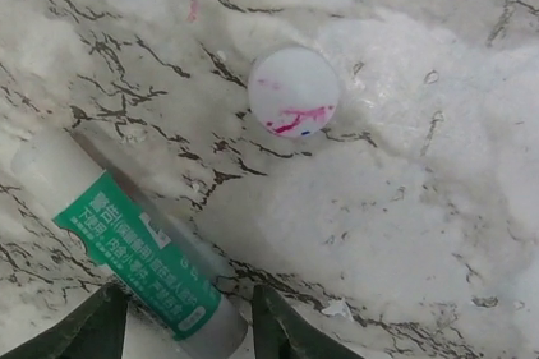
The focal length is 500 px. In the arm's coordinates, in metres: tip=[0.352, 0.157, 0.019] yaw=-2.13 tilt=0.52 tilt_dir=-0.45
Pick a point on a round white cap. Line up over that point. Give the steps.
Round white cap: at (294, 91)
Where the gripper would land: (187, 295)
Offset right in the image ≈ 0.027 m
Offset up in the image ≈ 0.061 m
Image right, in the arm's axes = (cos(yaw), sin(yaw)) = (cos(-2.13), sin(-2.13)) = (-0.531, -0.848)
Image up, in the arm's axes = (-sin(yaw), cos(yaw)) = (0.848, -0.531)
Move = offset right · image right + offset up · image up = 0.027 · (-0.531, -0.848) + 0.061 · (0.848, -0.531) = (0.037, -0.055) m
Goal = tip + move = (0.352, 0.157) + (0.037, -0.055) = (0.389, 0.102) m
Distance to move = √(0.037² + (-0.055)²) = 0.066 m
Lined up before moving (within 0.02 m)? 0.066 ≥ 0.02, so no
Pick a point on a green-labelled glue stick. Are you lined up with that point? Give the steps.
Green-labelled glue stick: at (146, 258)
Where the gripper would land: (187, 295)
Offset right in the image ≈ -0.009 m
Offset up in the image ≈ 0.017 m
Image right, in the arm's axes = (cos(yaw), sin(yaw)) = (cos(-2.13), sin(-2.13)) = (-0.531, -0.848)
Image up, in the arm's axes = (-sin(yaw), cos(yaw)) = (0.848, -0.531)
Move = offset right · image right + offset up · image up = -0.009 · (-0.531, -0.848) + 0.017 · (0.848, -0.531) = (0.019, -0.001) m
Goal = tip + move = (0.352, 0.157) + (0.019, -0.001) = (0.371, 0.156) m
Distance to move = √(0.019² + (-0.001)²) = 0.019 m
Lined up (within 0.02 m)? 0.019 < 0.02, so yes
